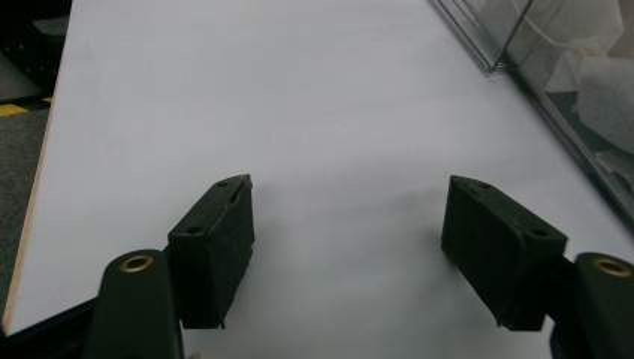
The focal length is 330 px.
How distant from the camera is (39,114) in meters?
0.854

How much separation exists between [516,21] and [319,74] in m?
0.080

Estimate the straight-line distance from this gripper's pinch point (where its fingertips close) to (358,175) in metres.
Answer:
0.014

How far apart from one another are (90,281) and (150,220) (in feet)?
0.085

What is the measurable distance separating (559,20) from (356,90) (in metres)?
0.076

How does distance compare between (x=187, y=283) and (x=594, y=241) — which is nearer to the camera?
(x=187, y=283)

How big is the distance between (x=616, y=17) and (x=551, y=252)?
8.4 cm

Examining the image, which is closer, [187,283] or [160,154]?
[187,283]

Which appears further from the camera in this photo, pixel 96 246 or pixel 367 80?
pixel 367 80

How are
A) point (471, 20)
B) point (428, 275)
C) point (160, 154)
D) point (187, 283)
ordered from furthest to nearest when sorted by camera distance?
point (471, 20)
point (160, 154)
point (428, 275)
point (187, 283)

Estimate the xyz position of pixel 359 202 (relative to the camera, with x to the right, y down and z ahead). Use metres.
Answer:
(0.015, 0.008, 0.116)

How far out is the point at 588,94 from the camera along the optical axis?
0.361ft

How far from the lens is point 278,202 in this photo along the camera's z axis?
11.7 centimetres

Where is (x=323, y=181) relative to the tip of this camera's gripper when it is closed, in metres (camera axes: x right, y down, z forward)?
(-0.007, -0.007, 0.008)

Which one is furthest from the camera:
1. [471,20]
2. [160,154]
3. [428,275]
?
[471,20]

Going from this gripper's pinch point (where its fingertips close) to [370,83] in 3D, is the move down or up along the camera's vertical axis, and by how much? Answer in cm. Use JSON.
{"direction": "up", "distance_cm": 5.1}

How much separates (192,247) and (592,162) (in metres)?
0.136

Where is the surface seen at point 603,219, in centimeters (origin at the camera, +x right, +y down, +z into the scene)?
(9.8, 1.3, 11.0)

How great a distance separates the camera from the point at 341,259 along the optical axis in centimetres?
10.6

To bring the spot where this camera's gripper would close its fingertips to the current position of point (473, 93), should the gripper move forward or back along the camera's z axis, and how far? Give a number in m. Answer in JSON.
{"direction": "forward", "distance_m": 0.027}

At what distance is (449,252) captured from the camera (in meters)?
0.097

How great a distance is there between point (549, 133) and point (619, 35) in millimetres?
40

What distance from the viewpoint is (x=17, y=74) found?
0.878 m

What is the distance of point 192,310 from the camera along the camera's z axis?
0.218 ft

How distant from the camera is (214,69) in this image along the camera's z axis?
15.3 centimetres

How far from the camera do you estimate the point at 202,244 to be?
0.063m

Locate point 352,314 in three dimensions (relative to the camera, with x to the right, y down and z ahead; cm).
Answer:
(1.1, 4.1, 9.8)
